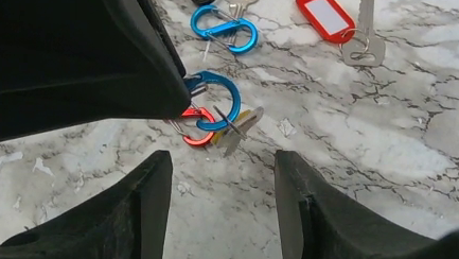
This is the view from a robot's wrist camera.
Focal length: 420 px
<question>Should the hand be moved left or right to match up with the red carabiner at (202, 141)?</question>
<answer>Left</answer>
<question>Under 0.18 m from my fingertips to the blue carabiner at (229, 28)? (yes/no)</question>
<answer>Yes</answer>
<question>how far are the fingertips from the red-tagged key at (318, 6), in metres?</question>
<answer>0.152 m</answer>
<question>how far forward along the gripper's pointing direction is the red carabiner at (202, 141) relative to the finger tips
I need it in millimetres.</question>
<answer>59 mm</answer>
